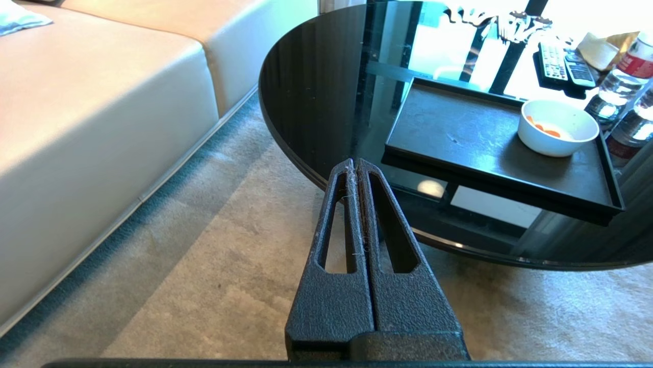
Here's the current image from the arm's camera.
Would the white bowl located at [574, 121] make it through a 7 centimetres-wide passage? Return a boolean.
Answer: False
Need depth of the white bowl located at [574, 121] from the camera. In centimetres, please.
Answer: Close to 59.3 centimetres.
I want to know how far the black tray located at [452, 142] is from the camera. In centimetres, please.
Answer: I'd say 58.4 centimetres.
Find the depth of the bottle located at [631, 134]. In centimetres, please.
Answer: Close to 63.3 centimetres.
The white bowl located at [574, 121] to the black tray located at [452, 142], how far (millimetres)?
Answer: Best guess: 228 millimetres.
